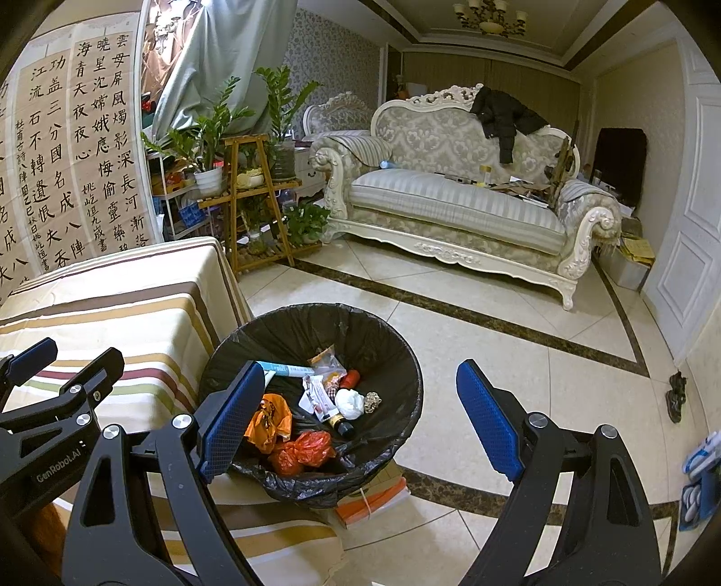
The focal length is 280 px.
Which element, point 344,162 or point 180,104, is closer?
point 180,104

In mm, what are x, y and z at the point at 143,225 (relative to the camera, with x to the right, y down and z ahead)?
(-971, -295, 929)

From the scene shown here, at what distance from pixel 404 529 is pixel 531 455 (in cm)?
74.9

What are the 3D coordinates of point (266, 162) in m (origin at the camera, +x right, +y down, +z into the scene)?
(-0.462, -0.626, 1.188)

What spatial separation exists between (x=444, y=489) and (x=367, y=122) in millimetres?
3994

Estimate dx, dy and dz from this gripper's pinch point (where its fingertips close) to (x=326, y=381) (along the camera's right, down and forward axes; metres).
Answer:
(-0.051, 0.091, 0.252)

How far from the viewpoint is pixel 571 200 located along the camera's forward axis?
3.737 ft

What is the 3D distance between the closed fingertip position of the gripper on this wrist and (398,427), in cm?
16.8

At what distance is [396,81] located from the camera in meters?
3.94

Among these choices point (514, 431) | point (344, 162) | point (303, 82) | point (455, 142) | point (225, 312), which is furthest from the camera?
point (303, 82)

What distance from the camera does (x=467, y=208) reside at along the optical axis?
1295mm

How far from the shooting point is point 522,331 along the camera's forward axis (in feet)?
3.82

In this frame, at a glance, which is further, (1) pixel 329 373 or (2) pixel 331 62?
(2) pixel 331 62

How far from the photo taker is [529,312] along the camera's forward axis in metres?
1.28

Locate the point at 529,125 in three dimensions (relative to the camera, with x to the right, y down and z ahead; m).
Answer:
(1.186, -1.173, 1.442)

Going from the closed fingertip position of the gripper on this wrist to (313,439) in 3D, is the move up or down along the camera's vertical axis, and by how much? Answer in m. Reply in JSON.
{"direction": "down", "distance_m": 0.128}

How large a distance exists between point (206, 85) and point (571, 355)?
2.36 meters

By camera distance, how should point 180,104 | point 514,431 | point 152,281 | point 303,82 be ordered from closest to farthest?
point 514,431, point 152,281, point 180,104, point 303,82

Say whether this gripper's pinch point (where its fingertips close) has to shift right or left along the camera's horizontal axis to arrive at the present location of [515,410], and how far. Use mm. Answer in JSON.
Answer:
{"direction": "right", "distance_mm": 49}

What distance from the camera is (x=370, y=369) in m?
0.41

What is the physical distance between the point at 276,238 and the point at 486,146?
4.966 feet

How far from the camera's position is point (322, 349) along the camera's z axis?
1.433 feet

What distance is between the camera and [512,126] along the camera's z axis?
1.45m

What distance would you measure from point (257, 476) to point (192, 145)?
147.1 cm

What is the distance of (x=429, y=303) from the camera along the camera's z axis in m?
1.34

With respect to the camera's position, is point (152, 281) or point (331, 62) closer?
point (152, 281)

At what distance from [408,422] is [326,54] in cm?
374.6
